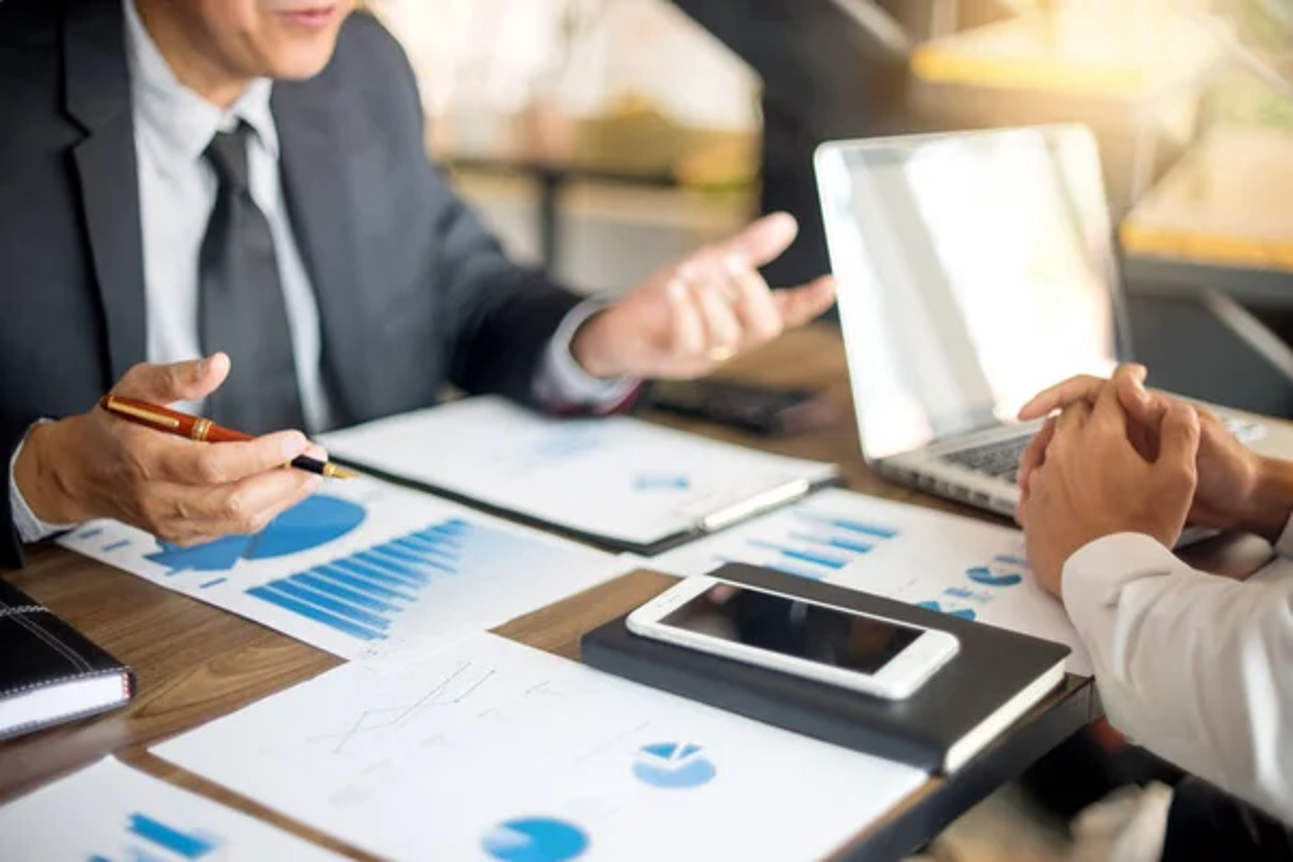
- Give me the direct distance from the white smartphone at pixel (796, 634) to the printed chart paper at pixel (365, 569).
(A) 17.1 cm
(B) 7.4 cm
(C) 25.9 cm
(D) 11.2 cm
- (C)
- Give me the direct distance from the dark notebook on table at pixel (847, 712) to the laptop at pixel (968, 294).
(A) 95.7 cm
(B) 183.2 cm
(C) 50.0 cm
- (C)
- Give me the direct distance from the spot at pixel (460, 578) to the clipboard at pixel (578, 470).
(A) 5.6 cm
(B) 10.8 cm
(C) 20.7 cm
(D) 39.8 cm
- (C)
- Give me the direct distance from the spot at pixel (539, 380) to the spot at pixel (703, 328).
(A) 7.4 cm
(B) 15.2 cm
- (B)
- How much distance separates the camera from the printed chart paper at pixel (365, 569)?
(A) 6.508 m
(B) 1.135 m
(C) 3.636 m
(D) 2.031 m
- (B)
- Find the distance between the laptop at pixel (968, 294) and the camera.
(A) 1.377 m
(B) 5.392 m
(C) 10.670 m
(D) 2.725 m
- (A)
